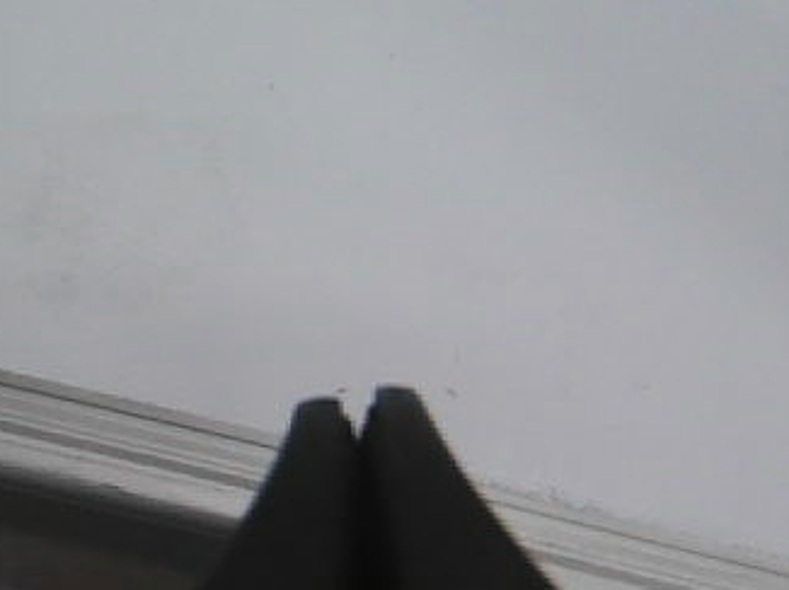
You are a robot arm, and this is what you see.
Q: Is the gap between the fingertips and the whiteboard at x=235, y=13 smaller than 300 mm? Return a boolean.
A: True
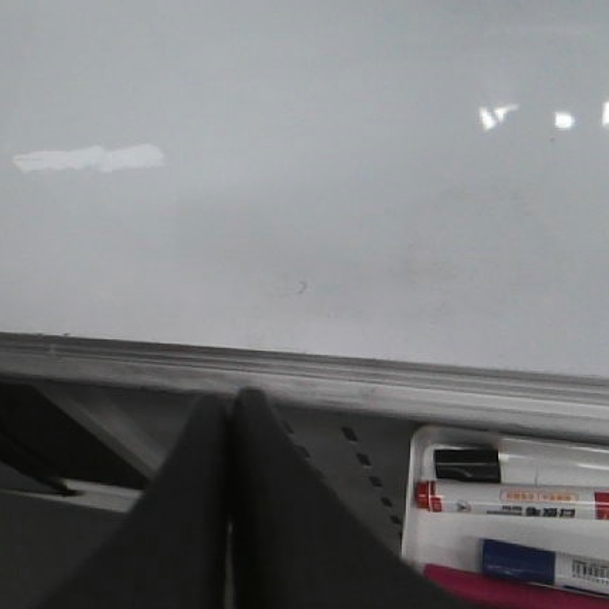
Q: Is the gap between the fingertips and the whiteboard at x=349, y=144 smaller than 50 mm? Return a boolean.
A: False
